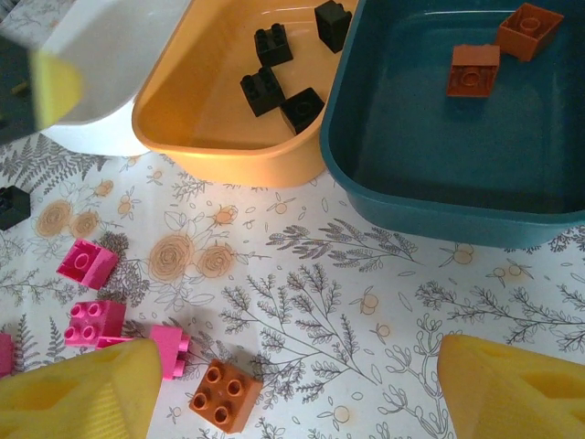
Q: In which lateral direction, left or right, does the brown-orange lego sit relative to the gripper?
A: left
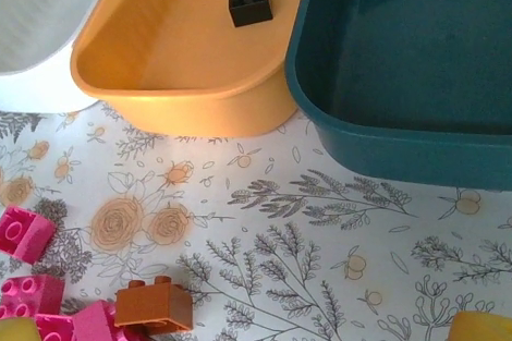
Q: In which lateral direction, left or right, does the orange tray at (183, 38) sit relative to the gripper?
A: left
